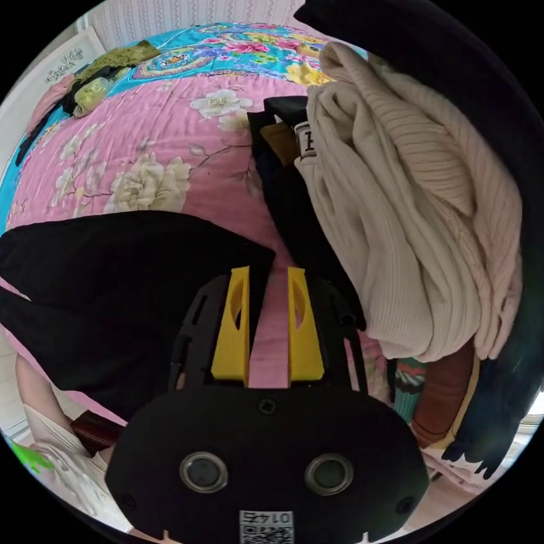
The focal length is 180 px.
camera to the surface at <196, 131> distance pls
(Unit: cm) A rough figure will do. Approximately 22 cm
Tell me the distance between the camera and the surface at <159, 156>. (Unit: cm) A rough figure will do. Approximately 21 cm
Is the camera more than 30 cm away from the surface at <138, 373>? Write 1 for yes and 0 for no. 0
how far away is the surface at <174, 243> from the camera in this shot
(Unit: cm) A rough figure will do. Approximately 21 cm
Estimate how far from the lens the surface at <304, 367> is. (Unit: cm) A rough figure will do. Approximately 6 cm
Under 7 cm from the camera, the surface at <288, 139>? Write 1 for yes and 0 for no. 0
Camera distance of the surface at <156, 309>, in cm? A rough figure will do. Approximately 19 cm
